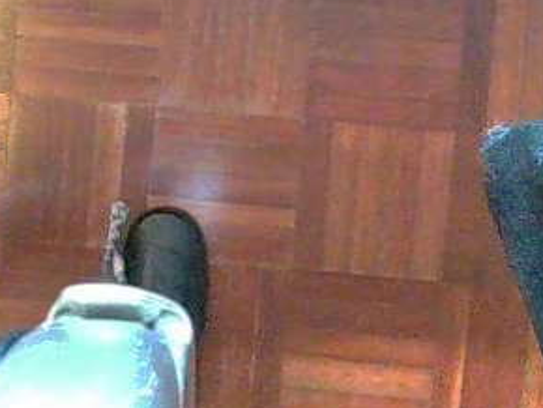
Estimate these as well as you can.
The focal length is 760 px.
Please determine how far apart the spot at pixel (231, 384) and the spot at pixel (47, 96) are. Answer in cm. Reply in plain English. Somewhere around 30.6 centimetres.
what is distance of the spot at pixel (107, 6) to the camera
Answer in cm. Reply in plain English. 64.3 centimetres or so.
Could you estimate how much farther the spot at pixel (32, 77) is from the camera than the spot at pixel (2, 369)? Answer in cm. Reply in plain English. My estimate is 40.4 centimetres.
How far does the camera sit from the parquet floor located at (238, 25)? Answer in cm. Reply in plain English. It's about 65.2 centimetres away.
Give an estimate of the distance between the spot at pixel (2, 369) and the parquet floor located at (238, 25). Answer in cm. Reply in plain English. Roughly 46.2 centimetres in a straight line.
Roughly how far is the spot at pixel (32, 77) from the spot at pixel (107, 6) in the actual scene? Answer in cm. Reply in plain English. My estimate is 9.3 centimetres.
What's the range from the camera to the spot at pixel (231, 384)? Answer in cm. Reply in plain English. I'd estimate 69.4 centimetres.
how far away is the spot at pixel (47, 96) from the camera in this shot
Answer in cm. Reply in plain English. The camera is 65.2 centimetres from the spot at pixel (47, 96).
